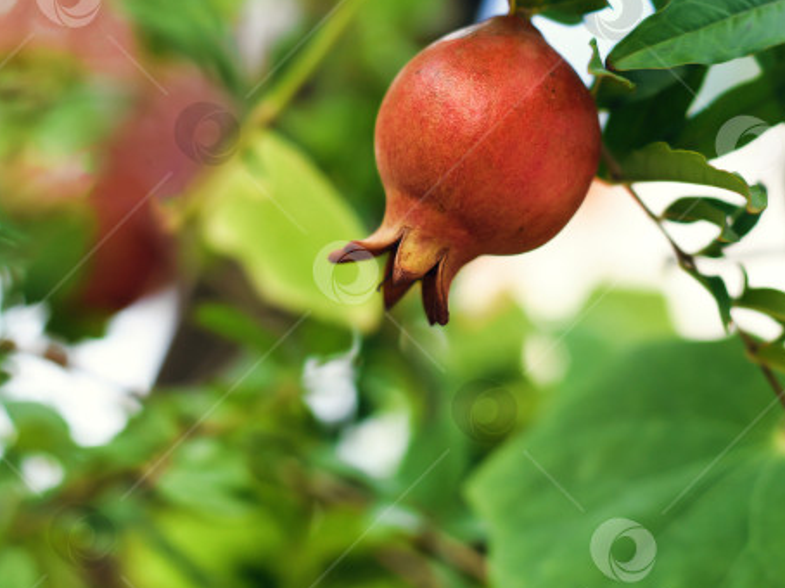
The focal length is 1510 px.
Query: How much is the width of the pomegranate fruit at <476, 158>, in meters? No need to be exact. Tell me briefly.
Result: Width-wise, the pomegranate fruit at <476, 158> comes in at 0.04 m.
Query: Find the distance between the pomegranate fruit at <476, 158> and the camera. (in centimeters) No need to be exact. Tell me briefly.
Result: In camera coordinates, the pomegranate fruit at <476, 158> has a depth of 30 cm.
